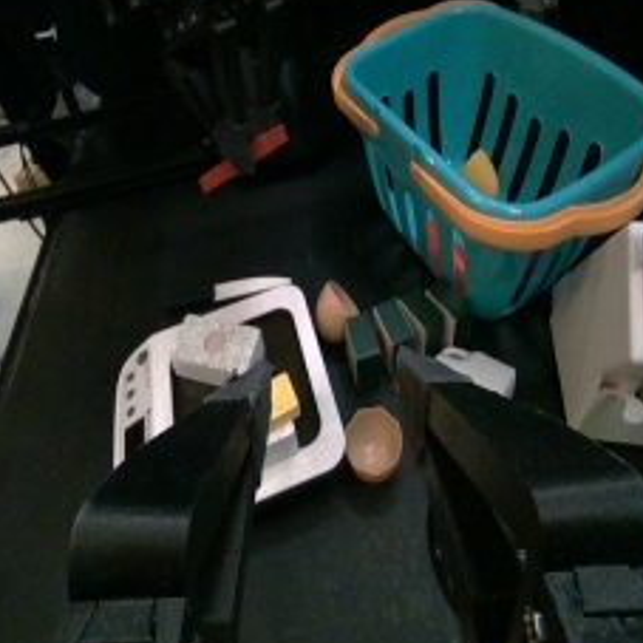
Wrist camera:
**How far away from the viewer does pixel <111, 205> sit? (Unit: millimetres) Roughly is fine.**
606

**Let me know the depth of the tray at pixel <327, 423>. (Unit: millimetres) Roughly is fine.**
338

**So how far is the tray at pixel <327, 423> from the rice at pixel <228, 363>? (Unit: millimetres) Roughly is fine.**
87

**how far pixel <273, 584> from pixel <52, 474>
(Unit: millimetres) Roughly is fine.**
218

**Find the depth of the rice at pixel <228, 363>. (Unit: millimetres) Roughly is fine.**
356

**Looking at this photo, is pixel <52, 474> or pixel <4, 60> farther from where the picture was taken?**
pixel <4, 60>

